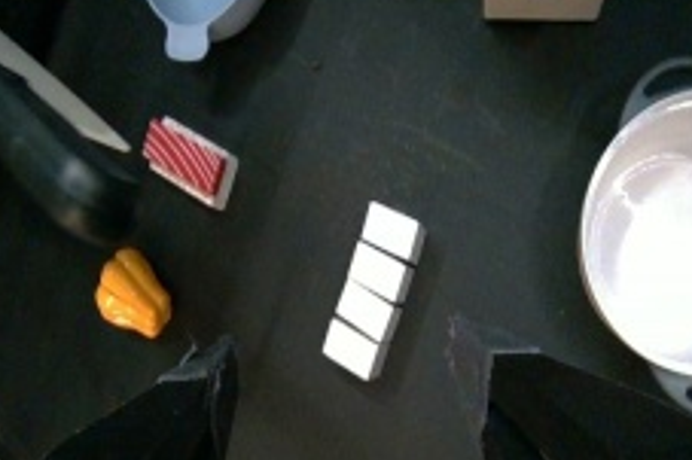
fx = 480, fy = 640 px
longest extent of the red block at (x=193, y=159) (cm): 9.6
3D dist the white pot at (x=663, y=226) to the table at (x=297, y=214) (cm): 28.4
